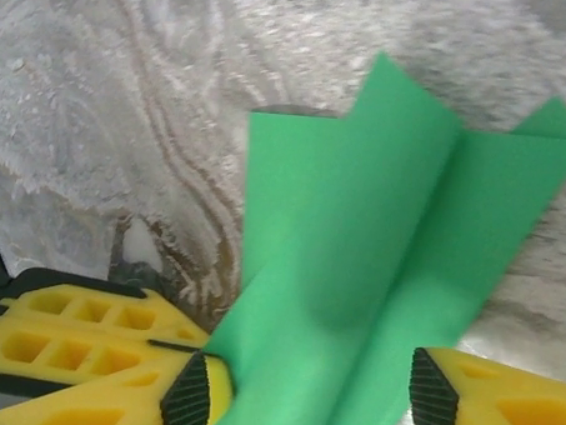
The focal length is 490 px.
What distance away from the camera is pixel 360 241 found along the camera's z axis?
0.107 meters

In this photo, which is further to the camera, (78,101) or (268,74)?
(78,101)

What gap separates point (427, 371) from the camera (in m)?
0.088

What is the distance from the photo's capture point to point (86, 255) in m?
0.196

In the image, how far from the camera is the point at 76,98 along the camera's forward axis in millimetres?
185

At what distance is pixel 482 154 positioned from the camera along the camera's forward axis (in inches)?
3.72

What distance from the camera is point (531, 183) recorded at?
9.1cm

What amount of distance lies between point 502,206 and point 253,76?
0.239 ft

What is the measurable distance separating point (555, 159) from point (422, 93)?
2.9 centimetres

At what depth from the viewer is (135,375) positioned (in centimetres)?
8.2

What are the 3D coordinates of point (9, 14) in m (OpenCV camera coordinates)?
(-0.117, -0.085, 0.208)

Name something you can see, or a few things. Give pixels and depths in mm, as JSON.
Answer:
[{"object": "plane", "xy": [377, 251], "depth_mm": 106}]

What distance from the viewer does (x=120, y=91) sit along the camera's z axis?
0.552ft

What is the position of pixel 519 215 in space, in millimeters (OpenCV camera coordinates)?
(46, 1, 93)

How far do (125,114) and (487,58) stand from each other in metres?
0.120

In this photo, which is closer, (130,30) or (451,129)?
(451,129)

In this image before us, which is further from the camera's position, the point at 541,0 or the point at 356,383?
the point at 356,383

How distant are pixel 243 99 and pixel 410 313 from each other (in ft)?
0.235
